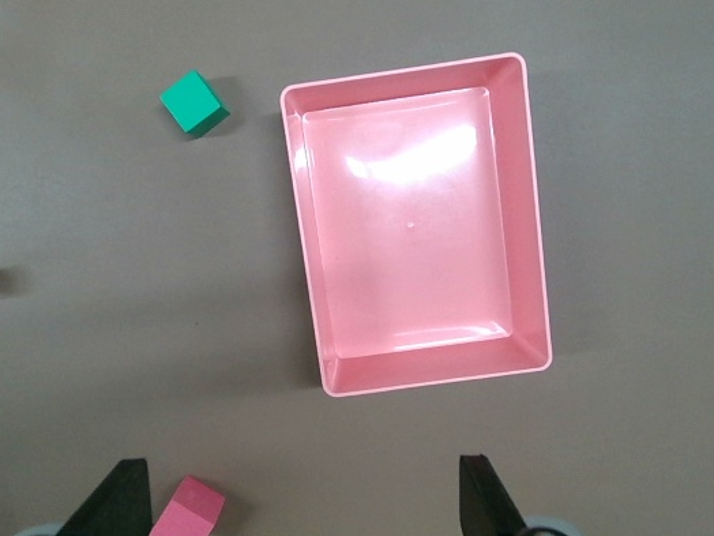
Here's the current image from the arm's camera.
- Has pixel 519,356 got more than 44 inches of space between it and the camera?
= No
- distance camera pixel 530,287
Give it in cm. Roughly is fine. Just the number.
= 58
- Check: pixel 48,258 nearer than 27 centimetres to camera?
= No
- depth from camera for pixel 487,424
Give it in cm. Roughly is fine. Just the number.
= 66
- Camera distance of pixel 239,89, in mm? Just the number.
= 606
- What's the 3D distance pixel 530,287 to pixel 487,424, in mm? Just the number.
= 197
